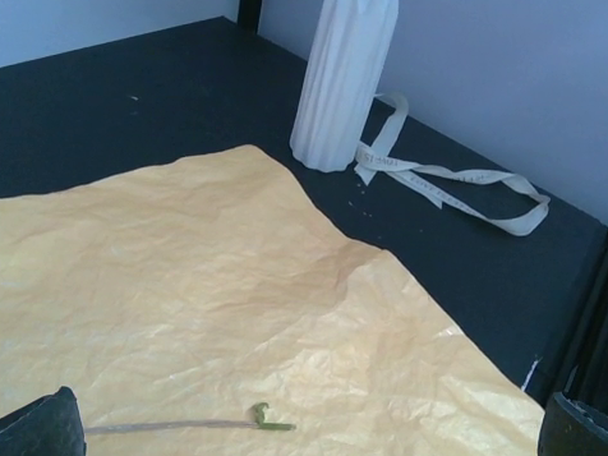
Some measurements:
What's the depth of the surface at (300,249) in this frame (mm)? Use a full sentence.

The estimated depth of the surface at (300,249) from the camera is 503mm.

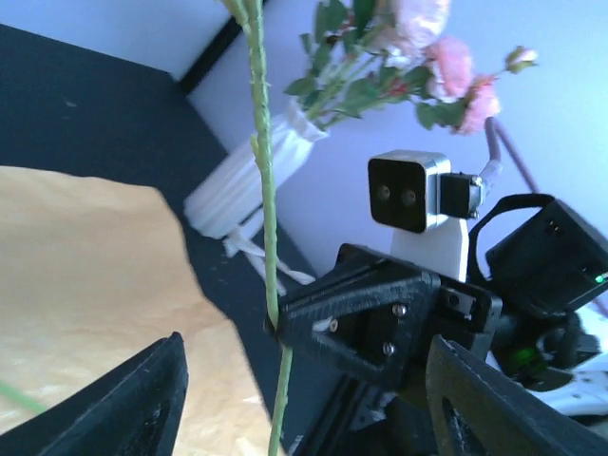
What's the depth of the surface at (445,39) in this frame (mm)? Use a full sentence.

The estimated depth of the surface at (445,39) from the camera is 433mm.

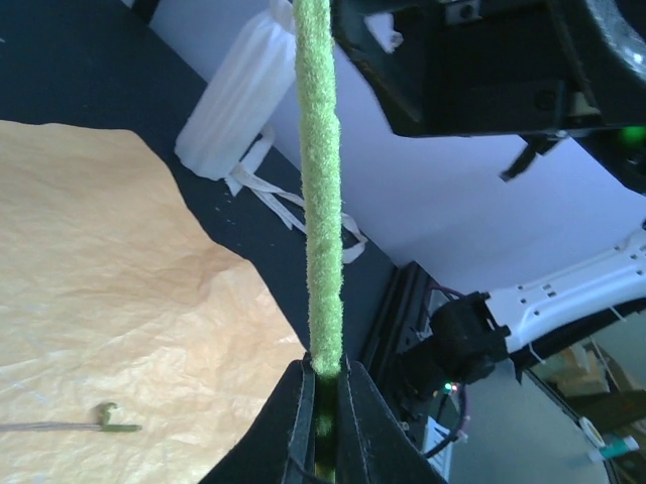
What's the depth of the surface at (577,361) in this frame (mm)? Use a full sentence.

The estimated depth of the surface at (577,361) from the camera is 2701mm.

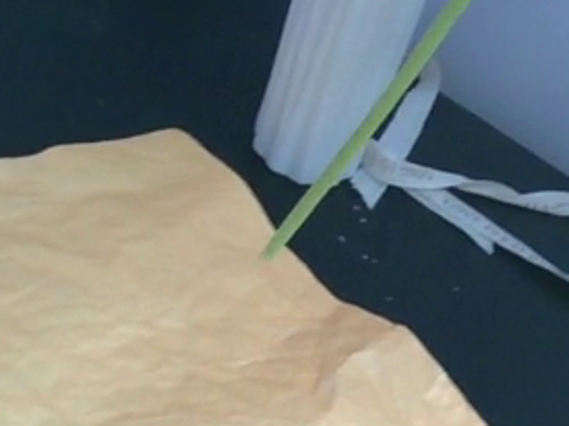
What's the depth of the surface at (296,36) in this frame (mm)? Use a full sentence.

The estimated depth of the surface at (296,36) from the camera is 547mm.

